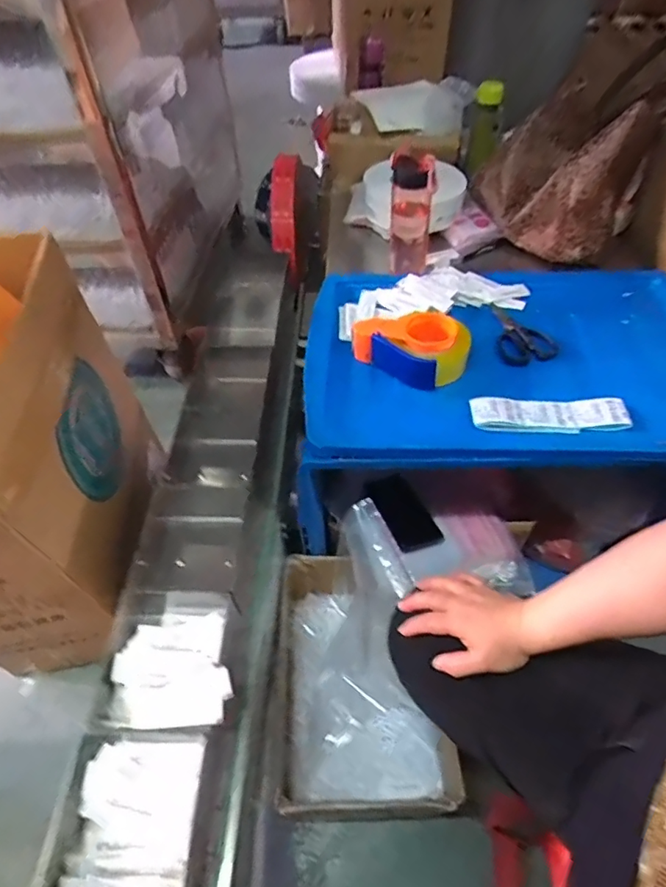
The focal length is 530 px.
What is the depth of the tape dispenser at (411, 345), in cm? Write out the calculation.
Edges: (352, 351), (471, 343)
Physical size ~ 18.2 cm
Size in the image = sqrt((471 - 352)**2 + (351 - 343)**2) = 119 px
Distance from the camera = focal length * physical size / size in the image = 530 * 18.2 / 119 = 81.1 cm
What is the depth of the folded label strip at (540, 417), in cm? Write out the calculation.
Edges: (471, 415), (630, 416)
Physical size ~ 21.9 cm
Size in the image = sqrt((630 - 471)**2 + (416 - 415)**2) = 159 px
Distance from the camera = focal length * physical size / size in the image = 530 * 21.9 / 159 = 73.0 cm
